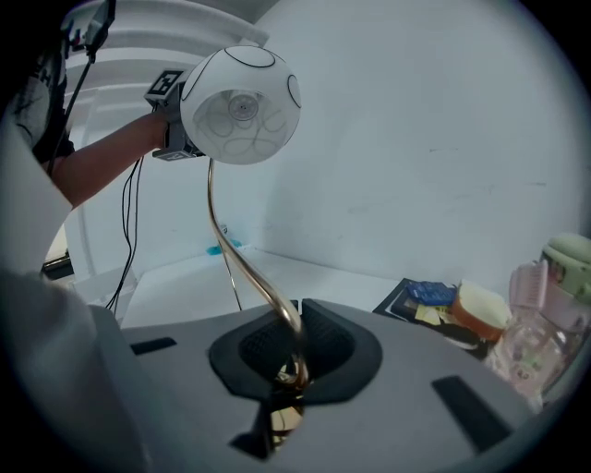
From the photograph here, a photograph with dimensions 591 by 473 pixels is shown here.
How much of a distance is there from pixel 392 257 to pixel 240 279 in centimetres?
44.7

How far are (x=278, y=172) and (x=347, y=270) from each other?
43.5cm

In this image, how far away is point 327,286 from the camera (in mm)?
339

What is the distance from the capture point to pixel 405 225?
284mm

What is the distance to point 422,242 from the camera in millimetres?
262

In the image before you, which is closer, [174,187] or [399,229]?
[399,229]

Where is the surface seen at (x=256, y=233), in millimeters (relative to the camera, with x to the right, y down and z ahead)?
(-215, -5, 710)

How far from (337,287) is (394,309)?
0.146 meters

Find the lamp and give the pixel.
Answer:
(241, 104)

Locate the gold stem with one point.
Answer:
(262, 285)

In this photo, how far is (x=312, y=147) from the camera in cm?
40.2

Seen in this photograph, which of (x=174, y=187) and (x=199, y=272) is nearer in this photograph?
(x=199, y=272)

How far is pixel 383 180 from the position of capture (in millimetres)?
297

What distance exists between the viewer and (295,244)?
0.542 meters

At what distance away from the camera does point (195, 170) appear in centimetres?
67.2

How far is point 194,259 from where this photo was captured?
660 millimetres

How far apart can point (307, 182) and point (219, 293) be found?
43.2cm

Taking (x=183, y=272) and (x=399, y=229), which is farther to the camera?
(x=183, y=272)

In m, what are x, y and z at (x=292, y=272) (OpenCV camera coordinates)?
(-0.017, 0.124, 0.436)
